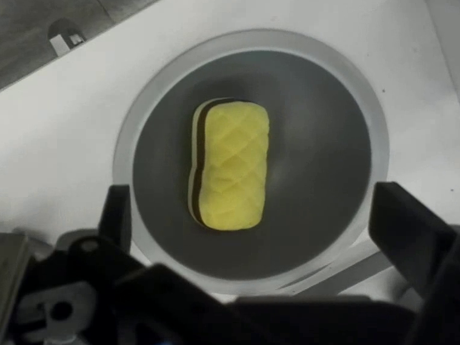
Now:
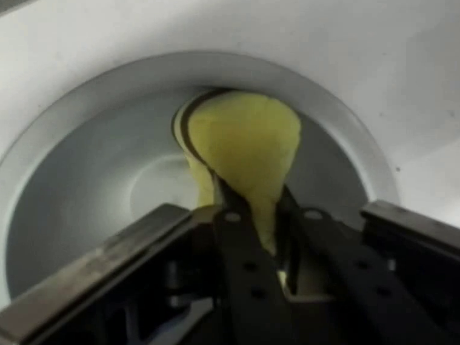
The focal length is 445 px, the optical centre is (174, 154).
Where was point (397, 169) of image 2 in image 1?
[383, 91]
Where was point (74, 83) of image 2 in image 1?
[170, 55]
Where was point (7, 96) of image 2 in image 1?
[130, 67]
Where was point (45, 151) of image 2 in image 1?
[154, 100]
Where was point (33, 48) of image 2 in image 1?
[145, 36]
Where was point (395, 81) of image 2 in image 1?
[372, 33]
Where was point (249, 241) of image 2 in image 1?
on the gripper
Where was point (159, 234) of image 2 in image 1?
on the gripper
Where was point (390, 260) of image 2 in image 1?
on the gripper
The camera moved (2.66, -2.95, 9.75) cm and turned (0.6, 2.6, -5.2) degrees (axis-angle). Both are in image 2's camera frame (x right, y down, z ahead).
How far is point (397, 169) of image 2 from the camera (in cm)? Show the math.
In image 1: (383, 91)
Lens distortion: small
Without the rotation = (383, 91) rotated by (-0.6, -2.6, 5.2) degrees = (363, 115)
Shift in y = 115 - 169 = -54 px
Pixels from centre = 115 - 154 = -39 px
Depth = (focal length * move down - pixels from centre * move ahead) / shift = (445 * (-2.95) - (-39) * 9.75) / (-54) = (-1312.75 - (-380.25)) / (-54) = -932.5 / (-54) = 17.3 cm
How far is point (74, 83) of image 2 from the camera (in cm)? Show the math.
In image 1: (170, 55)
Lens distortion: small
Without the rotation = (170, 55) rotated by (-0.6, -2.6, 5.2) degrees = (159, 59)
Shift in x = 159 - 74 = 85 px
Pixels from centre = 159 - 174 = -15 px
Depth = (focal length * move right - pixels from centre * move ahead) / shift = (445 * 2.66 - (-15) * 9.75) / 85 = (1183.7 - (-146.25)) / 85 = 1329.95 / 85 = 15.6 cm
